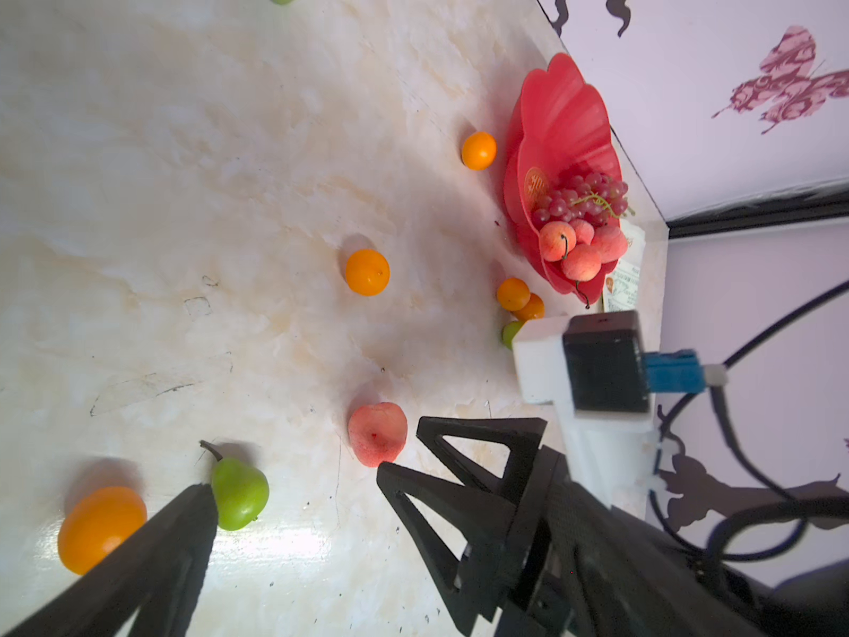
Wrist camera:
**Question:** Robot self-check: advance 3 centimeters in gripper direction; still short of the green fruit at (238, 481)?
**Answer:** yes

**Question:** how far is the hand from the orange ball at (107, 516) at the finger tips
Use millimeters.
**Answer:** 143 millimeters

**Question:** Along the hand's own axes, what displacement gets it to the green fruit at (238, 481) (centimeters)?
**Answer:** left: 7.7 centimeters, then down: 8.3 centimeters, then forward: 7.5 centimeters

